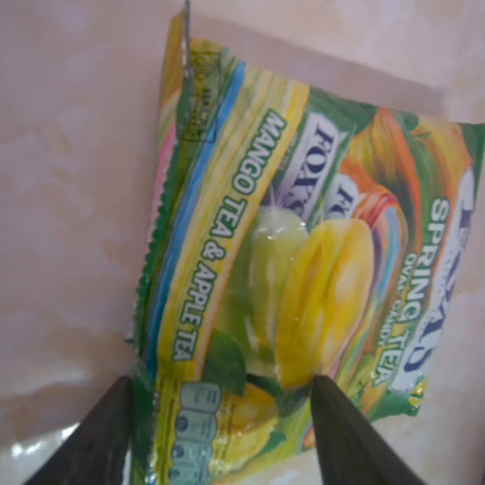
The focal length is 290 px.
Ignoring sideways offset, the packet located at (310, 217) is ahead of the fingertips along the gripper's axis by 0.007 m.
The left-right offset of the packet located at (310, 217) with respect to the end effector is 0.024 m to the right.
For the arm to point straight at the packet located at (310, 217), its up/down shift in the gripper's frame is 0.056 m up.
